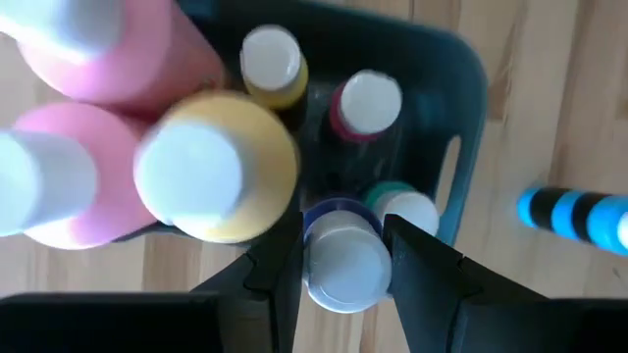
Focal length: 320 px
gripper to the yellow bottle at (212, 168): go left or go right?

Left.

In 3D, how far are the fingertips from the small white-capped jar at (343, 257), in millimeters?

~17 mm.

